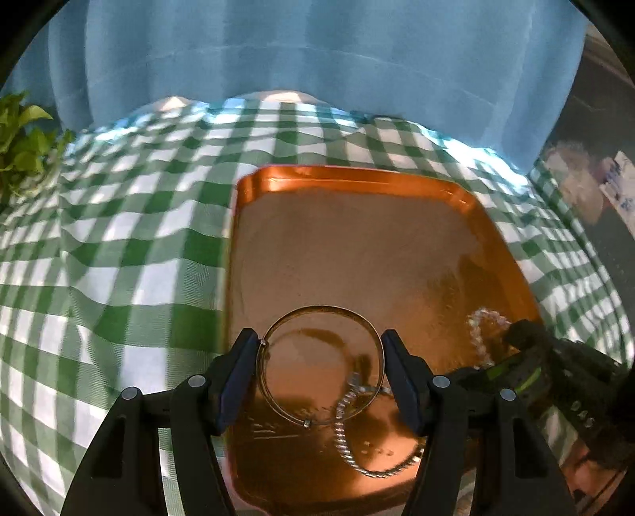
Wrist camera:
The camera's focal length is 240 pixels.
- Depth estimate for the point at (259, 273), please. Give it in m. Roughly is fine.
- 0.15 metres.
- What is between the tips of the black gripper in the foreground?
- A thin metal hoop
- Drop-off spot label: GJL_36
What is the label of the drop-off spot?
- GJL_36
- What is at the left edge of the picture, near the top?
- It is a plant with green leaves.
- The point at (485, 203) vs the spot at (476, 331): is the first one farther from the camera?
- Yes.
- What depth would a depth sensor at the camera report for the copper tray at (357, 238)? Give it in m. Roughly is fine.
- 0.19 metres.
- Which one's nearer, the point at (276, 267) or the blue curtain at (318, 60)?
- The point at (276, 267).
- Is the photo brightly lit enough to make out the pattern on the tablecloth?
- Yes, the light is bright enough to show the checks clearly.
